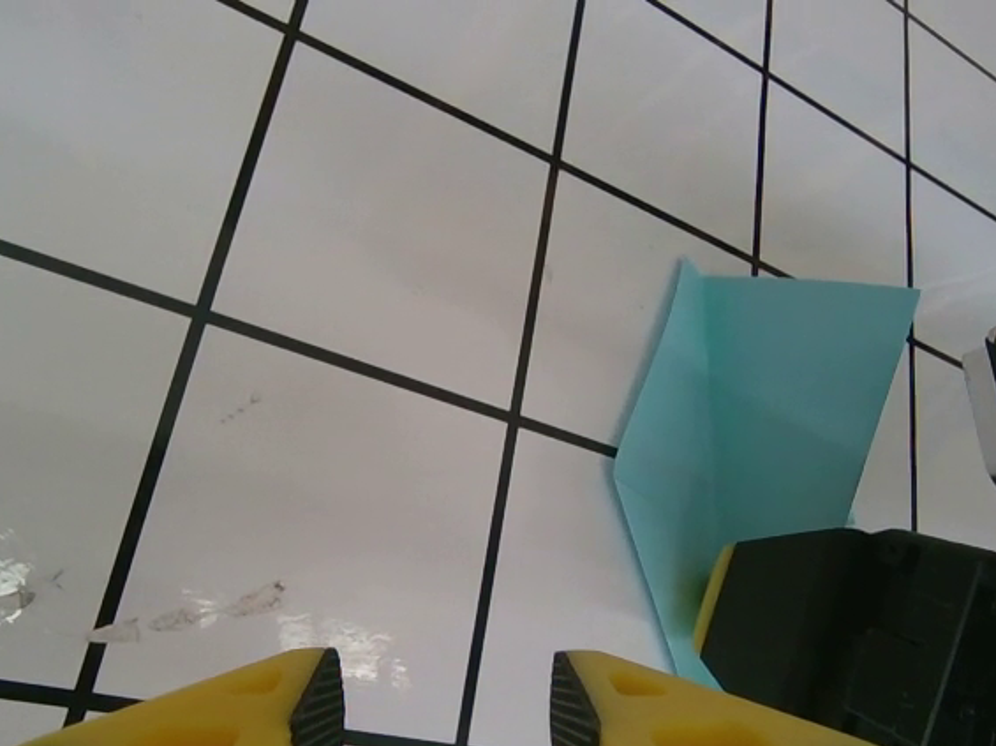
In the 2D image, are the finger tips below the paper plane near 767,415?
Yes.
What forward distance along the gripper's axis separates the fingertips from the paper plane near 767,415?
0.153 m.
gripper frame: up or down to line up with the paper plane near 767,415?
Down.
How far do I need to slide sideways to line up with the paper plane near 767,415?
0.114 m to the right.
